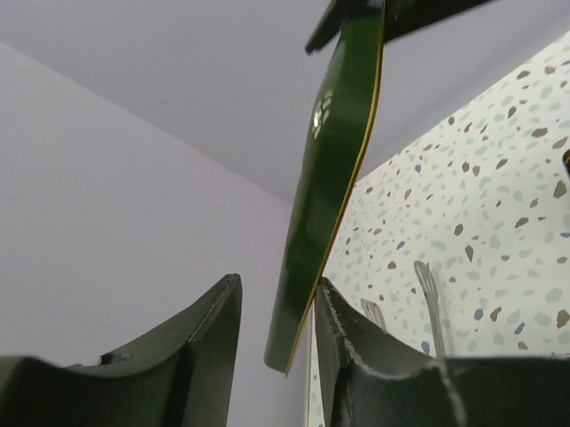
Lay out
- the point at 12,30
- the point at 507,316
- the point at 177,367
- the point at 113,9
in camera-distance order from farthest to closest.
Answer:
the point at 12,30
the point at 113,9
the point at 507,316
the point at 177,367

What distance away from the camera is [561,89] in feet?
1.667

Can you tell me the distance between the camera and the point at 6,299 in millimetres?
504

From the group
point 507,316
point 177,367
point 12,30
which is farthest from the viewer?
point 12,30

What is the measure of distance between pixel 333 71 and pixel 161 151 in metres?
0.736

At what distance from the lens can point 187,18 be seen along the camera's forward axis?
2.032 ft

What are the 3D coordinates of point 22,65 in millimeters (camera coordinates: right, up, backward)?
(-478, 269, -685)

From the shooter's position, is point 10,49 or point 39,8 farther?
point 10,49

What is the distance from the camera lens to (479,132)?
23.60 inches

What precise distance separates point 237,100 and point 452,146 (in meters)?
0.414

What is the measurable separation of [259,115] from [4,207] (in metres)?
0.461

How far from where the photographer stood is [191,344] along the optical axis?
80 millimetres

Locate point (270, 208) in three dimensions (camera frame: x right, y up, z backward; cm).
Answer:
(-3.6, 1.1, -91.0)

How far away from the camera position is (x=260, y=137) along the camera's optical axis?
2.647 ft

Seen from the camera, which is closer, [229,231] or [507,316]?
[507,316]

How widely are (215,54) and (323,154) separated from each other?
63.3cm

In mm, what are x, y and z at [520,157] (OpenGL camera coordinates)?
(337, 80, -515)

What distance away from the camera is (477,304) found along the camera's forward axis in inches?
18.61

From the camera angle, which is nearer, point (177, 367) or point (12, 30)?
point (177, 367)

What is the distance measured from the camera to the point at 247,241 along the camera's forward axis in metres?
0.817

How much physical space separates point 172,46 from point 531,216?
0.630 m

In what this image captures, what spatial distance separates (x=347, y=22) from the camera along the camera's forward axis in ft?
0.417

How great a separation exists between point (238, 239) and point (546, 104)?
596mm
